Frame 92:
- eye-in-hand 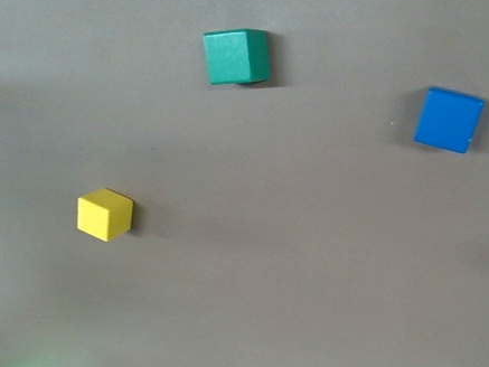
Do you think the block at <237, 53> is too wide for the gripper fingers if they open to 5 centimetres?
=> Yep
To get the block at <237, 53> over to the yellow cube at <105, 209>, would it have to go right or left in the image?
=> Left
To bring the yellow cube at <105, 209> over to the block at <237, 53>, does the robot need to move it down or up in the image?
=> Up
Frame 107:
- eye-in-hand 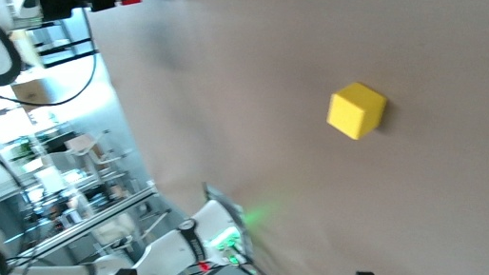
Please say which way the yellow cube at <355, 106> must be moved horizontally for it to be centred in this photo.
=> Left
